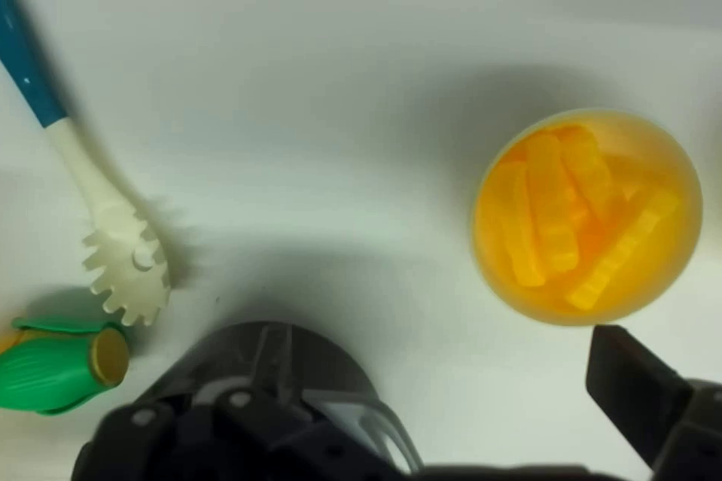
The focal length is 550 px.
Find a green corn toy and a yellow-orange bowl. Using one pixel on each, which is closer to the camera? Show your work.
Green corn toy: at (43, 369), depth ≈ 24.0 cm
Yellow-orange bowl: at (662, 161), depth ≈ 19.2 cm
Depths: 19.2 < 24.0
Closer: yellow-orange bowl
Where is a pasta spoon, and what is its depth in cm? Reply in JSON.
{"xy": [129, 259], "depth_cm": 24.9}
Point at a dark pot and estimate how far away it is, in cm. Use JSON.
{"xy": [329, 357], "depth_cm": 24.6}
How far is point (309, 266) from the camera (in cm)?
25.4
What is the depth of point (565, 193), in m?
0.20
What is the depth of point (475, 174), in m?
0.23
